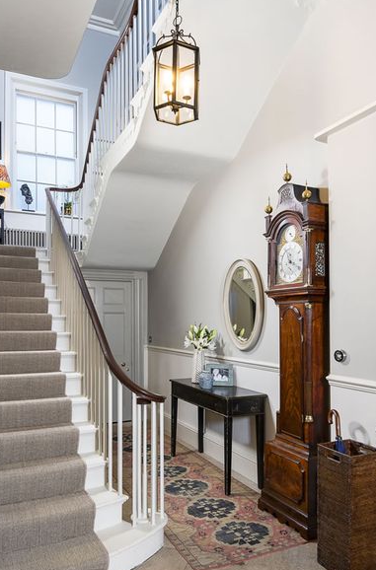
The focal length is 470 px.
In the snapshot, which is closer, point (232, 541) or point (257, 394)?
point (232, 541)

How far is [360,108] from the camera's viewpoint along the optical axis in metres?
2.84

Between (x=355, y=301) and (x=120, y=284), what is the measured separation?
3984 millimetres

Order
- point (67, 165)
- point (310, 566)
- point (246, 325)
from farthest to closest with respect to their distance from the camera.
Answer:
point (67, 165), point (246, 325), point (310, 566)

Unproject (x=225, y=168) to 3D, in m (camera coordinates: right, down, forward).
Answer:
(0.35, -1.10, 4.47)

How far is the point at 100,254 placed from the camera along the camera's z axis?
545cm

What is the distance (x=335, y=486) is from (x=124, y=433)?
3466mm

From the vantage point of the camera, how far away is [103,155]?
190 inches

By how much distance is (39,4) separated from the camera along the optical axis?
8.76 feet

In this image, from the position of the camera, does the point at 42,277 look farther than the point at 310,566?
Yes

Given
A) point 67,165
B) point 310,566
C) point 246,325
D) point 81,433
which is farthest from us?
point 67,165

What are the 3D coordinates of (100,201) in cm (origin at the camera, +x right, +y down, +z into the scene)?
(-88, -83, 469)

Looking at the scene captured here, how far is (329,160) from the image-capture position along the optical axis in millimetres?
3114

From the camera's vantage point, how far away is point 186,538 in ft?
9.85

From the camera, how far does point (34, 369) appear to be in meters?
3.75

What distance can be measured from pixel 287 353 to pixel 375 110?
162 cm

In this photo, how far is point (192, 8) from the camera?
2.93 metres

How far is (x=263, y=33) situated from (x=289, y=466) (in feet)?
9.56

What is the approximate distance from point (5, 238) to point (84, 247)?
5.04ft

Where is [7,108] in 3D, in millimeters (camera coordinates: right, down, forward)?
(-2558, -2494, 6632)

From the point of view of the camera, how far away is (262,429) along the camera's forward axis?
12.4 feet

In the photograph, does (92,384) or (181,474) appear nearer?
(92,384)

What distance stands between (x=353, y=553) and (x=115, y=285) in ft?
14.7
